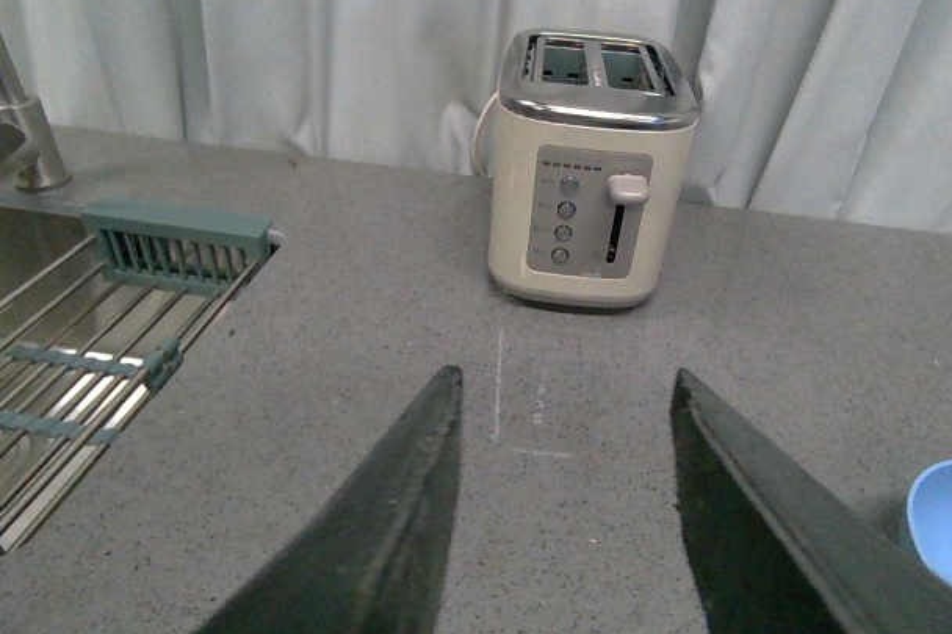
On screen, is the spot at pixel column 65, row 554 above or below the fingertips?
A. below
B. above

A.

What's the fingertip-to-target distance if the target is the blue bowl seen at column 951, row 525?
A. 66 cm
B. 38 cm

B.

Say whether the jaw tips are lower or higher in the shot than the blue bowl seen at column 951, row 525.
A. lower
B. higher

B.

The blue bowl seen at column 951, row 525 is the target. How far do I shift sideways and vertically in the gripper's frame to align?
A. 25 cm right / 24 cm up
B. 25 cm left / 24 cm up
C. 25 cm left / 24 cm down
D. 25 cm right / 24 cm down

D.

